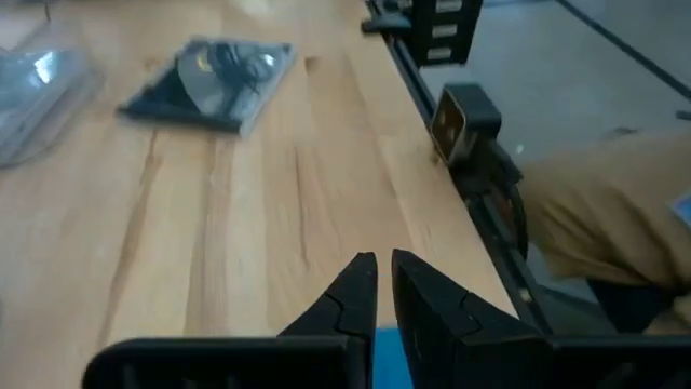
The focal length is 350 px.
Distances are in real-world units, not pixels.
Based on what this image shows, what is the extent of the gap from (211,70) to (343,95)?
5.54 inches

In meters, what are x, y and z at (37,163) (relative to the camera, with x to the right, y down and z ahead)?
(-0.250, -0.028, 0.277)

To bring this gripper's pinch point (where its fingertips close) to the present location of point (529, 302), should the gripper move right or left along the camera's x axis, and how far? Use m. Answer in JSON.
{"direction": "right", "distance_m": 0.094}

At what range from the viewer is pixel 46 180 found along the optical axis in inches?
10.46

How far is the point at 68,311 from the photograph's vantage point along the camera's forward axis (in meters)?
0.199

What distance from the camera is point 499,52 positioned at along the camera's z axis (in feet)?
6.732

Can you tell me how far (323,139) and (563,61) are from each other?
2.230 m

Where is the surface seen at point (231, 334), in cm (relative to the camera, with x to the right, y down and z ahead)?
(-6.4, 7.4, 19.0)

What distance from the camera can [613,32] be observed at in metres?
2.216

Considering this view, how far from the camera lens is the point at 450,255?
0.219 m

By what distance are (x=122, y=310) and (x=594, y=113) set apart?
2033 millimetres

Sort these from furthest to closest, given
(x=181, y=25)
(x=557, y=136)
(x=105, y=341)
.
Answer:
1. (x=557, y=136)
2. (x=181, y=25)
3. (x=105, y=341)

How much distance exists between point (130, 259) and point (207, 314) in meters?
0.069

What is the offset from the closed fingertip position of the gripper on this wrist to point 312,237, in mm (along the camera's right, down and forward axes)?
(-34, 6, 120)

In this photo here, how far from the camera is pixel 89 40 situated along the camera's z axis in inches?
16.00

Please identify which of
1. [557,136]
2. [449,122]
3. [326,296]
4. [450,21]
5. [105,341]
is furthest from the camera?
[557,136]

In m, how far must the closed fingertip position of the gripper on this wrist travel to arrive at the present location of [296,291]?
0.110

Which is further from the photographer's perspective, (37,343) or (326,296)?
(37,343)

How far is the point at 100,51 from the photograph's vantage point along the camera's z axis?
0.390m

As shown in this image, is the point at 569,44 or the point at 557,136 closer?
the point at 557,136

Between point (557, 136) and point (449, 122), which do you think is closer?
point (449, 122)

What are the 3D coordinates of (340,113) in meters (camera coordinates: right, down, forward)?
(-0.007, -0.075, 0.312)

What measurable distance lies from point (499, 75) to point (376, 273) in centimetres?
209.6

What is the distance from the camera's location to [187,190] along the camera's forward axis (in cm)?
25.7

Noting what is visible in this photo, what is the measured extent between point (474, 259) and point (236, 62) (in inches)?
11.91

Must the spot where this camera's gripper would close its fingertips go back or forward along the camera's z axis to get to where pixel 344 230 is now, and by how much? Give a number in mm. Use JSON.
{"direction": "forward", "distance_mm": 123}

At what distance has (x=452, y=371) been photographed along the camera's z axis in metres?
0.061
